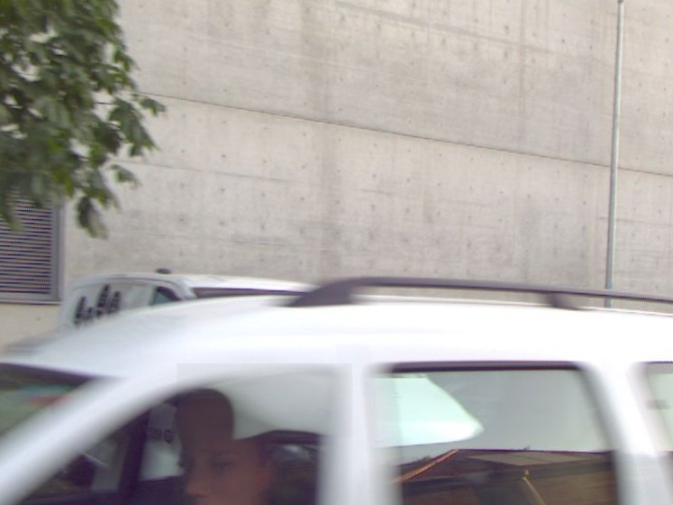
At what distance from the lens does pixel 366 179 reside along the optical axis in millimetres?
13834

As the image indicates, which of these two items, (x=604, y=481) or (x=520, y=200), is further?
(x=520, y=200)

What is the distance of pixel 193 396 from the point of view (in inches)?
85.1

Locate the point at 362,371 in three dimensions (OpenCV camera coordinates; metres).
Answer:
(0.06, 0.26, 2.01)

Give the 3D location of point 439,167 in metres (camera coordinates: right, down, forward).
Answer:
(1.64, -1.29, 14.57)

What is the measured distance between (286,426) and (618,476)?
157 cm

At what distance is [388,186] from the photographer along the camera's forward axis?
1402cm

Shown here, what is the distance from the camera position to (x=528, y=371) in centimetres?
226

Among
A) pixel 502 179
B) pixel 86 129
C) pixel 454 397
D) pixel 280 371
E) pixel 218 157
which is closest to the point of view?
pixel 280 371

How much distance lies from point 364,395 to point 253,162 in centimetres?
1103

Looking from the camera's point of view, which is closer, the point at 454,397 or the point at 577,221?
the point at 454,397

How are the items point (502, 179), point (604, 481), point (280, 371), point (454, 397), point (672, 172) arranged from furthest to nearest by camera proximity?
point (672, 172)
point (502, 179)
point (604, 481)
point (454, 397)
point (280, 371)

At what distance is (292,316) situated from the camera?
2676mm

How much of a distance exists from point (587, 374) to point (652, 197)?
1562 cm

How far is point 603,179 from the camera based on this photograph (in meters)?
16.4

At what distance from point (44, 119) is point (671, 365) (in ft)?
14.3

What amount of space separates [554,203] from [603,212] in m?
0.95

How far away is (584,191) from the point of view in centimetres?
1609

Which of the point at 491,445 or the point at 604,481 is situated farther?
the point at 604,481

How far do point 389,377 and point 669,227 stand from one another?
16.3 meters

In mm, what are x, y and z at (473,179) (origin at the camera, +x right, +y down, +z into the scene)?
(2240, -1126, 14883)

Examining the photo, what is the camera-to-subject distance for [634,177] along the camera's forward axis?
16.7 meters

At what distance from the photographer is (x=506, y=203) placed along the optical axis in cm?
1526
